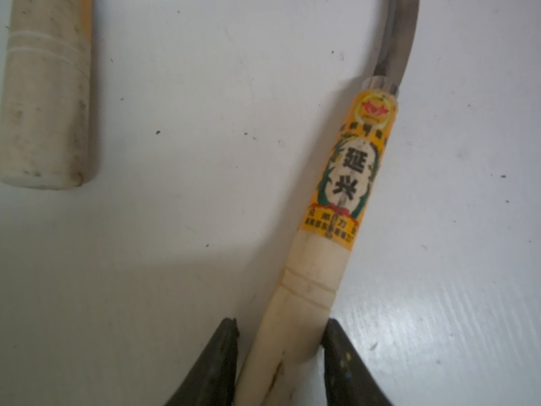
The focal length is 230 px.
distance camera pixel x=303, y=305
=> ~0.083m
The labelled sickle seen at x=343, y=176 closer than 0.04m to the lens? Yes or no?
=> no
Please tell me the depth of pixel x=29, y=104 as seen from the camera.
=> ~0.083m
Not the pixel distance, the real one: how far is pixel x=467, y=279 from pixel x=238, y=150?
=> ~0.119m
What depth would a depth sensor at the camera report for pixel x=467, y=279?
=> ~0.100m
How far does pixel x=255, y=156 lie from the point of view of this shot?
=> ~0.104m
